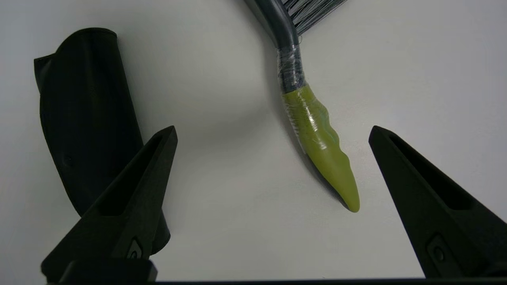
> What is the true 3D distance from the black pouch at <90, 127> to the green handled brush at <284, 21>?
The segment joining the black pouch at <90, 127> and the green handled brush at <284, 21> has a length of 6.0 in.
